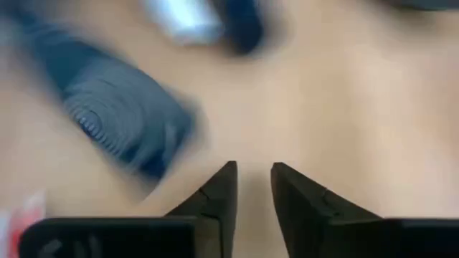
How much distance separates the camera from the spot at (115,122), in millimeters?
118 mm
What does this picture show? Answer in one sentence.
A blurry view past a black two-fingered gripper shows a light tan surface with a dark blue object on the left and other out-of-focus items near the edges.
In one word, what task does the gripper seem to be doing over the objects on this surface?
Picking
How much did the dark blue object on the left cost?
The photo can't show what the dark blue object cost.
